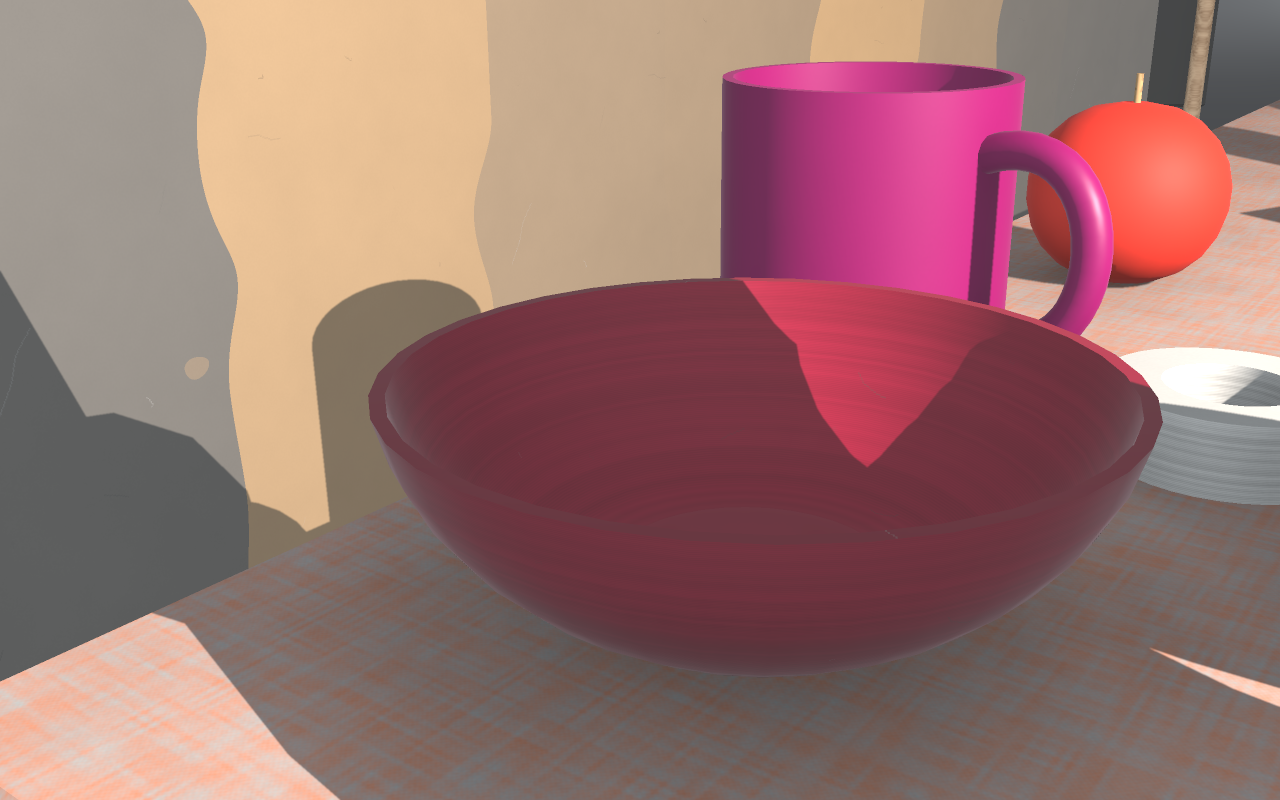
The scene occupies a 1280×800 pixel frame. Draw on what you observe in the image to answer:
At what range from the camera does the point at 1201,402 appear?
0.304m

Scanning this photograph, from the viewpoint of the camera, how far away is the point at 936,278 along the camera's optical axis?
337 millimetres

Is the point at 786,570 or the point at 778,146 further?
the point at 778,146

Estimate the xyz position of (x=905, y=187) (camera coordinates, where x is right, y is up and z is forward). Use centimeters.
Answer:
(6.7, 5.4, 32.7)

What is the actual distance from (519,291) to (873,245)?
365mm

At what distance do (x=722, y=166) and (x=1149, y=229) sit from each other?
0.171m

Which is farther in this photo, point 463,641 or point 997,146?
point 997,146

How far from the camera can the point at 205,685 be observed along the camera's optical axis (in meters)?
0.229

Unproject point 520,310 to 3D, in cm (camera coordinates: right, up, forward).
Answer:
(-2.7, 2.0, 29.3)

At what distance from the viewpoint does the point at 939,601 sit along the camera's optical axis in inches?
7.52

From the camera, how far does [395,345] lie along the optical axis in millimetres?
612

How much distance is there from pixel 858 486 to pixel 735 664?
0.095 metres

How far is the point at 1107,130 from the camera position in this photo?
1.472ft

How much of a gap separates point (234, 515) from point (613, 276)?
10.65 inches

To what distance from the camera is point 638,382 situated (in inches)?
12.06

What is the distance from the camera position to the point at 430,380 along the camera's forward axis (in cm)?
26.6

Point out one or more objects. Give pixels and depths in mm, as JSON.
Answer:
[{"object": "bowl", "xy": [763, 457], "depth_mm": 301}, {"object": "mug", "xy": [897, 181], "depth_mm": 326}]

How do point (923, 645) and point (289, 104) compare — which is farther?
point (289, 104)
